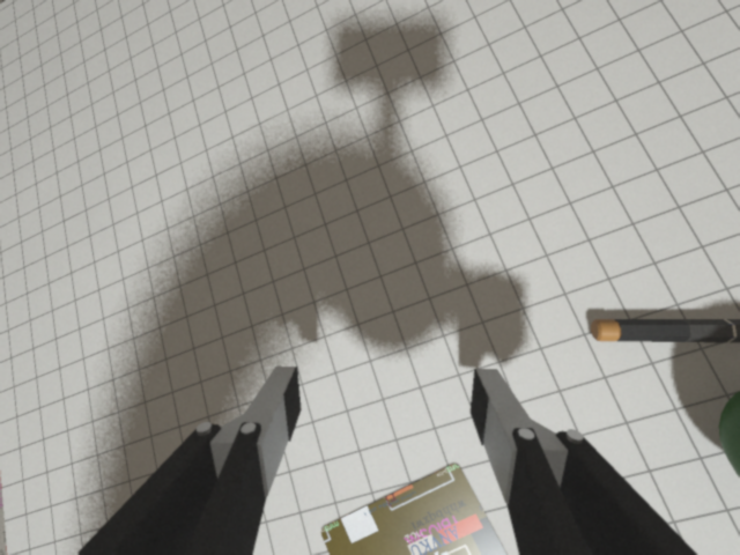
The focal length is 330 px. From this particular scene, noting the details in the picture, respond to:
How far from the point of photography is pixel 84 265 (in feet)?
0.81

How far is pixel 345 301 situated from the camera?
7.84 inches

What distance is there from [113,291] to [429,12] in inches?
11.37

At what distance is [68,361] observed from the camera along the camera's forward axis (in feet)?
0.78

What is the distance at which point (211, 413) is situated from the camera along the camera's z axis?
20.8 cm

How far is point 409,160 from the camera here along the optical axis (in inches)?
7.98

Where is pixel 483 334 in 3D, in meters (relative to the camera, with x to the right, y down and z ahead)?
(0.062, 0.031, 0.179)

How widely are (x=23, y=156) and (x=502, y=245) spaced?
0.39 meters

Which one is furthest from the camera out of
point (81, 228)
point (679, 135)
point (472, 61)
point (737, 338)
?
point (81, 228)

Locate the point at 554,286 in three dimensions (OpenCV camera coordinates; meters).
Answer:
(0.097, 0.005, 0.175)

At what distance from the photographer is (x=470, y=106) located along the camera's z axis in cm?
19.9

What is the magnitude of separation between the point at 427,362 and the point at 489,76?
0.17m

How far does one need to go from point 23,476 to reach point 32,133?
271 mm

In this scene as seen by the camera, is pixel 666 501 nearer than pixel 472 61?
Yes

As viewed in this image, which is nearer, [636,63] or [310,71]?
[636,63]

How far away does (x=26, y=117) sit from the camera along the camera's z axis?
0.29 metres

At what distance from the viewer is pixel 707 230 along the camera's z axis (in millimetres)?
163
